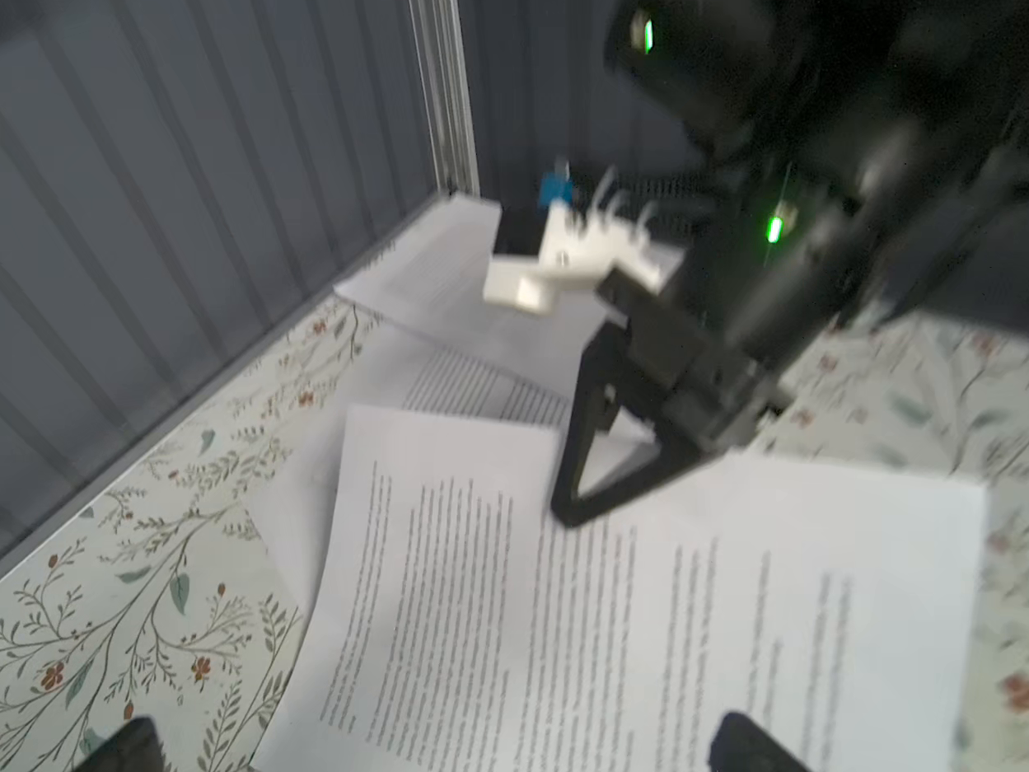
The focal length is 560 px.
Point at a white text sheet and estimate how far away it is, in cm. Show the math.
Position in the image: (584, 662)
Endpoints: (305, 645), (955, 724)
Size in the image = √((955 − 305)² + (724 − 645)²) = 655 px
Real size ≈ 31.0 cm
Distance from the camera = focal length × real size / size in the image = 560 × 31.0 / 655 = 26.5 cm
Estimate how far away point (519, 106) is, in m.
0.622
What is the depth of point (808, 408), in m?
0.398
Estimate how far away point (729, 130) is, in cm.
19.9
